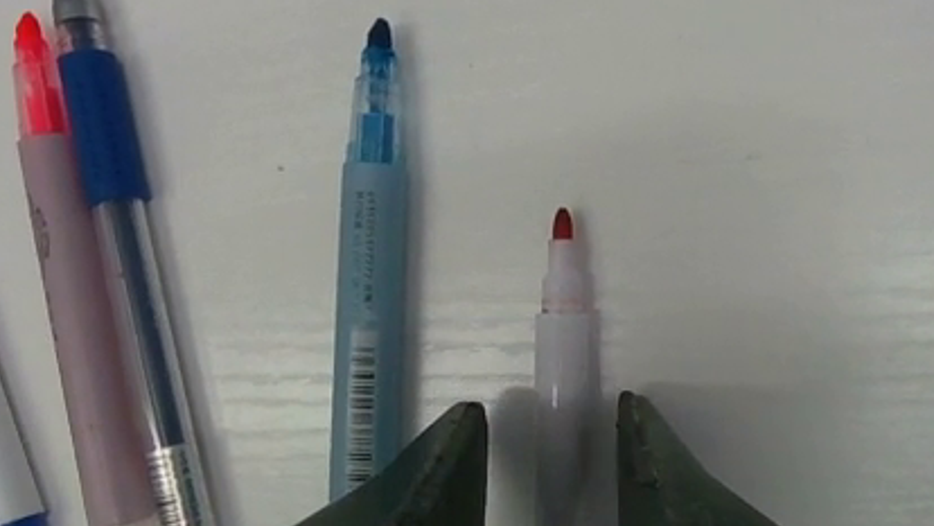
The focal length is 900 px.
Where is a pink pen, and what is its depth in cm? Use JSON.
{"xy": [77, 308], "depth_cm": 16.6}
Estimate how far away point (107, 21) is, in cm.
17.1
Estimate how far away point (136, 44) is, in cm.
17.0
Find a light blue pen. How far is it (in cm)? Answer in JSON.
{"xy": [368, 366], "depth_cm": 15.4}
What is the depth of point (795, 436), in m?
0.145
